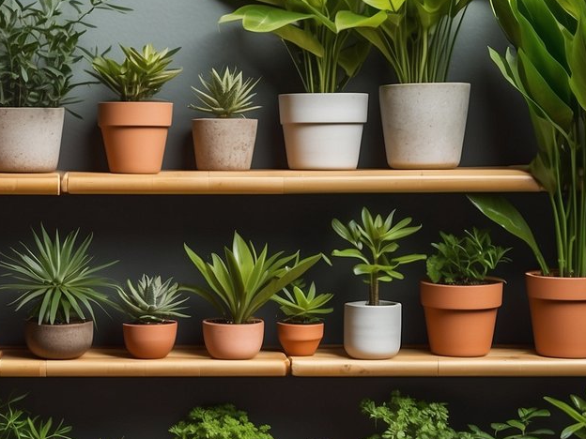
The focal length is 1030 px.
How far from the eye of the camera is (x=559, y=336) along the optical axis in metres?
2.14

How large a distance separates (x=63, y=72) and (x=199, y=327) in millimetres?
639

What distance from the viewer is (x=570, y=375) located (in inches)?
87.5

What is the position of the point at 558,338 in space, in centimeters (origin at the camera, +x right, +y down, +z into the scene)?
(55, 25, 215)

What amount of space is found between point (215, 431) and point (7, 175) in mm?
673

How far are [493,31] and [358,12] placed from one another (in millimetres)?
346

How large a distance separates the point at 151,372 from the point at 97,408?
284mm

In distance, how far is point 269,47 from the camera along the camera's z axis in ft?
7.58

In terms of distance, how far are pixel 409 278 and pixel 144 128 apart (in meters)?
0.70

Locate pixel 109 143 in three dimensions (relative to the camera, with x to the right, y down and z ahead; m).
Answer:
(-0.38, -0.16, 2.13)

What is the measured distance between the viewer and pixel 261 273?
7.02 feet

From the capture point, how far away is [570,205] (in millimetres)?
2173

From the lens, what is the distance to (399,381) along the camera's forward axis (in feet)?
7.70

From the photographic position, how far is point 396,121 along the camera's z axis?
2.18m

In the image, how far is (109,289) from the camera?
230 centimetres

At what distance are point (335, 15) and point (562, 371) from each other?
869 mm

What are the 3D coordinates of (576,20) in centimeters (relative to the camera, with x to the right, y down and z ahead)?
(57, -40, 212)

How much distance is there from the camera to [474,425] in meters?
2.30
